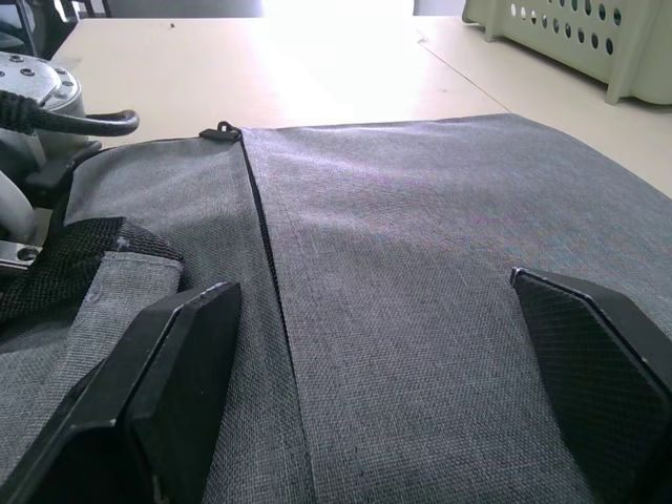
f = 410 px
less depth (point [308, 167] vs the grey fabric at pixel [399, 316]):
The grey fabric at pixel [399, 316]
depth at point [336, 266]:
11 cm
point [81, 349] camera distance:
9 cm
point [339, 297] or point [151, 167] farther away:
Point [151, 167]
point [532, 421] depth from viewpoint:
8 cm
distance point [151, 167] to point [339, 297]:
11 cm
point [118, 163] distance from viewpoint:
17 cm
